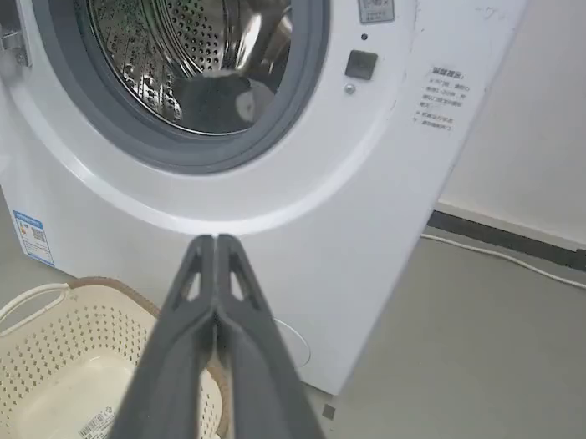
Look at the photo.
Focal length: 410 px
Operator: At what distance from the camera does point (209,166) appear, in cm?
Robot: 47.4 centimetres
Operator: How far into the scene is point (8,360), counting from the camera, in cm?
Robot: 47.5 centimetres
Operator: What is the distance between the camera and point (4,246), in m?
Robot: 0.748 metres
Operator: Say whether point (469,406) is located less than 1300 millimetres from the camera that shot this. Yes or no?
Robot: yes
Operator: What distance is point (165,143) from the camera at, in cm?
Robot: 50.1 centimetres
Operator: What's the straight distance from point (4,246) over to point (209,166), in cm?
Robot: 58.0 centimetres
